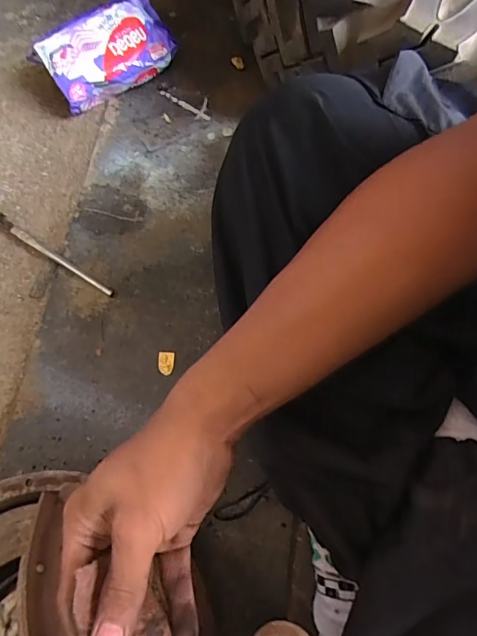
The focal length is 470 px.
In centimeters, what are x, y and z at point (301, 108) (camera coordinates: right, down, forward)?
(4.3, -14.3, 31.6)

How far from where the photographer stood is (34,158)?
1.849ft

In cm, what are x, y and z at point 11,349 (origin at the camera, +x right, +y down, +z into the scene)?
(-23.6, 3.3, 48.4)

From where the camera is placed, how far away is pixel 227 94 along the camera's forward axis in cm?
58.2

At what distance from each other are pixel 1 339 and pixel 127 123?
0.299 metres

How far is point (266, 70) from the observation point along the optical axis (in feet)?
1.761

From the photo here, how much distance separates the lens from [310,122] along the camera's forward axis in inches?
12.31

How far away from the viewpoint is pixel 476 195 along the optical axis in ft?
0.813

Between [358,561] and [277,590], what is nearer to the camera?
[358,561]

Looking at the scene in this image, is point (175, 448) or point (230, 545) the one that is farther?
point (230, 545)

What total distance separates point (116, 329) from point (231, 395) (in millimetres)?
255

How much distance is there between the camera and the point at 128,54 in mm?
550

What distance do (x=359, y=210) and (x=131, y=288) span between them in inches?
12.08

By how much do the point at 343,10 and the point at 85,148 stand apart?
32.8 cm

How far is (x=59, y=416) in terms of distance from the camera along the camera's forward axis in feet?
1.528

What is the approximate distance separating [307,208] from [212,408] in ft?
0.487

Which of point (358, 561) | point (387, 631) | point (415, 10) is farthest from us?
point (415, 10)

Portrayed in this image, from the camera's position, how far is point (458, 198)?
0.811 ft

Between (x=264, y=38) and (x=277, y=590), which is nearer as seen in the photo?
(x=277, y=590)

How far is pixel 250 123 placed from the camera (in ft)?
1.105

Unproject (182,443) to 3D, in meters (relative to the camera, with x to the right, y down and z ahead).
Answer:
(-0.032, 0.070, 0.262)

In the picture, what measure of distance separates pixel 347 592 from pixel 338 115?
35.5cm

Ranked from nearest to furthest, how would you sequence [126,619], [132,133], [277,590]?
[126,619]
[277,590]
[132,133]
